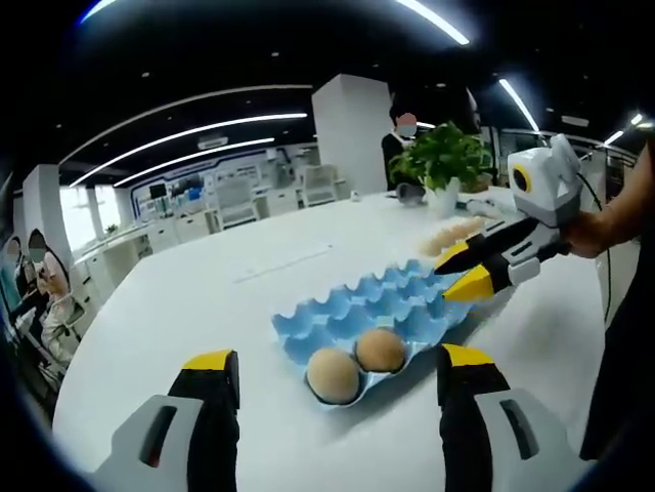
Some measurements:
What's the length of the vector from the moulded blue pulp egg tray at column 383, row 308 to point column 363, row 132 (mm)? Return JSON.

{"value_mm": 3362}

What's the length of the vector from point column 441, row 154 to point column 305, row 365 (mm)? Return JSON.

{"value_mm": 720}

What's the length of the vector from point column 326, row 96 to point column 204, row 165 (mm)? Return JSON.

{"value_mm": 4308}

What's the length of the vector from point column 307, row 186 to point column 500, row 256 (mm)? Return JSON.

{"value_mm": 2702}

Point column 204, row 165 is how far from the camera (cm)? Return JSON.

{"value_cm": 523.4}

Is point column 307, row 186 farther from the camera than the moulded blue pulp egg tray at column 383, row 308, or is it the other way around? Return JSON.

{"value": "point column 307, row 186"}

